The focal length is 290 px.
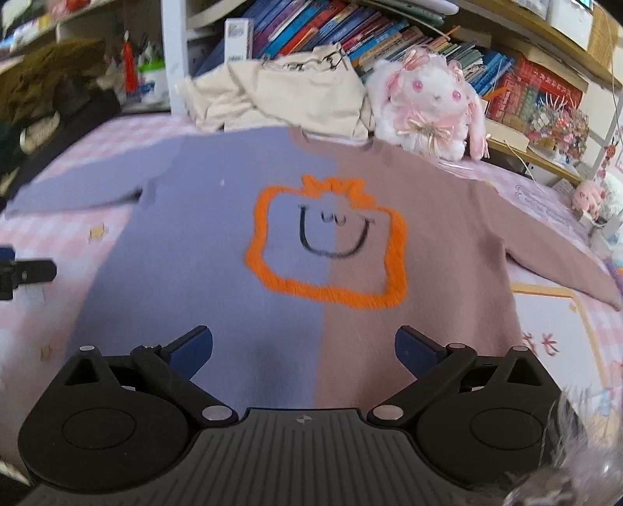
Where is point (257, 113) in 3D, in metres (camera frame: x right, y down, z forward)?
(-0.072, -0.235, 0.423)

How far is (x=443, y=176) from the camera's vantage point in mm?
357

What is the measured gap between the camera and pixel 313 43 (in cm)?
43.1

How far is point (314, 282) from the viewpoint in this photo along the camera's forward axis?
22.2 centimetres

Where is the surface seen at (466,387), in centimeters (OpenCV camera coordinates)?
(5.2, 4.1, 7.6)

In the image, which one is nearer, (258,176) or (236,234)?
(236,234)

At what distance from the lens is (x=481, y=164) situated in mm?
439

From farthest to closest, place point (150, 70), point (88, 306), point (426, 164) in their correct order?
point (150, 70) → point (426, 164) → point (88, 306)

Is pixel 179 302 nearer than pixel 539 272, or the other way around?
pixel 179 302

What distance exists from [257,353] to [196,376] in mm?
43

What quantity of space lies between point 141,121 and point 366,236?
0.500 metres

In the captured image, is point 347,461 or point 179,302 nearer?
point 347,461

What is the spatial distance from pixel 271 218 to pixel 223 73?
33.3cm

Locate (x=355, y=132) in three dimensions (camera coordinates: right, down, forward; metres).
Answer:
(0.083, -0.200, 0.422)

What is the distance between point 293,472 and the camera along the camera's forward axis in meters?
0.040

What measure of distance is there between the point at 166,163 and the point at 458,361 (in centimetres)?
35.6

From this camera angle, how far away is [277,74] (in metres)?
0.417

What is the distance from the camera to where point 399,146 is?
418 mm

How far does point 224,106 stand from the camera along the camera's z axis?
0.420 metres

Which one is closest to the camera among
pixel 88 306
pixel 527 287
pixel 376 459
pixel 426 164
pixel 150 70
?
pixel 376 459

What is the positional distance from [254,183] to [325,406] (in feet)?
0.721

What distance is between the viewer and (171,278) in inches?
8.43

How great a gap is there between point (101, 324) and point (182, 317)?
0.229ft
